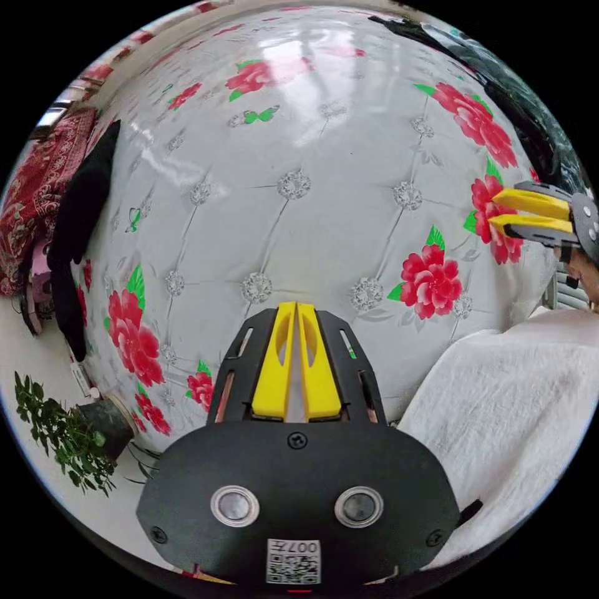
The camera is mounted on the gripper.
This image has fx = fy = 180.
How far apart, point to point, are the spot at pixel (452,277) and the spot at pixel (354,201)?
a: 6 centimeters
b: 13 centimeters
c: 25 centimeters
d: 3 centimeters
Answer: b: 13 centimeters
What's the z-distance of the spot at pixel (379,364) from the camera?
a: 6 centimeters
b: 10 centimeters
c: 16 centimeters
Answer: c: 16 centimeters
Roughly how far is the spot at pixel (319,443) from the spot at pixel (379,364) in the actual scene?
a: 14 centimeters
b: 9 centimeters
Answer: a: 14 centimeters
